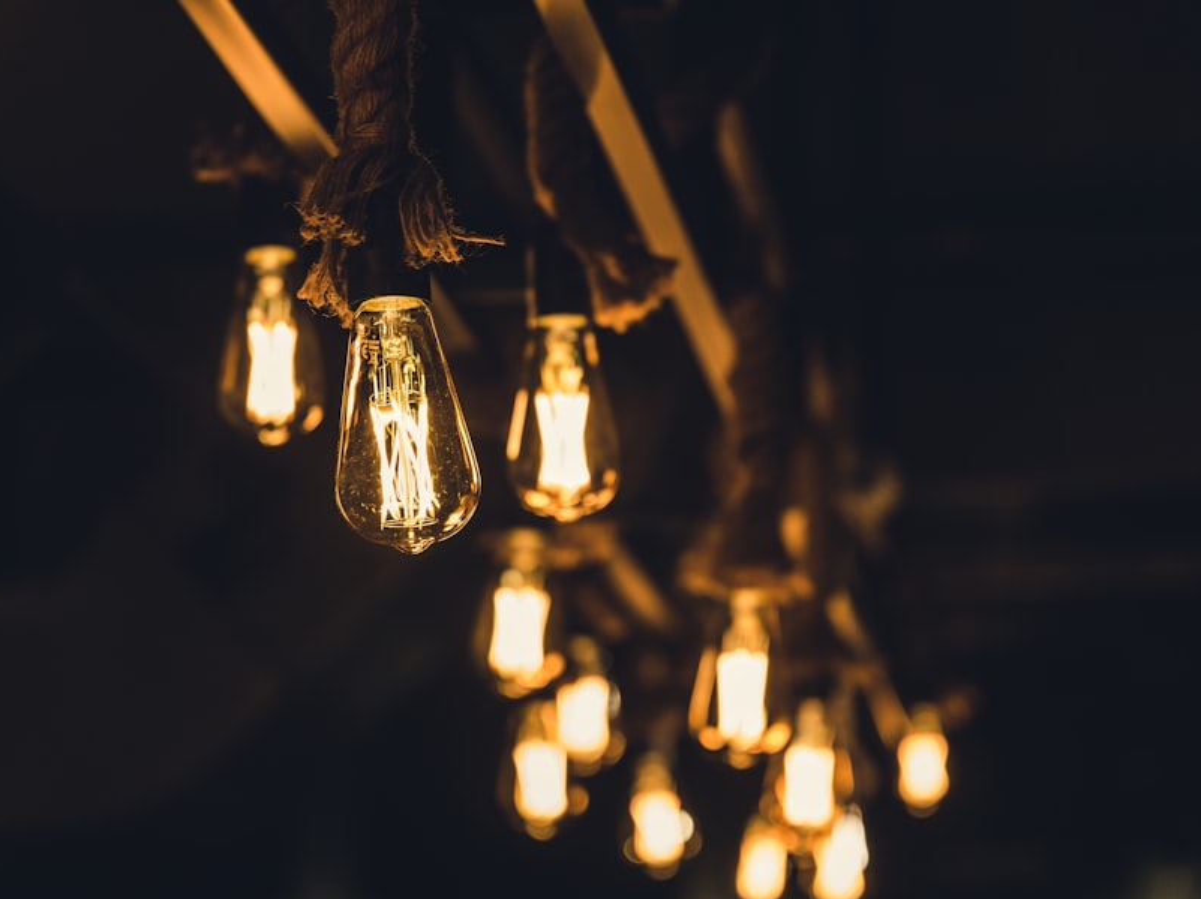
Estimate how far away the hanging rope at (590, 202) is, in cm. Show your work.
Endpoints: (526, 63), (660, 305)
Real span ≈ 30.5 cm
Span in the image = √((660 − 526)² + (305 − 63)²) = 277 px
Focal length ≈ 1780 px
Distance from the camera = focal length × real span / span in the image = 1780 × 30.5 / 277 = 196.0 cm
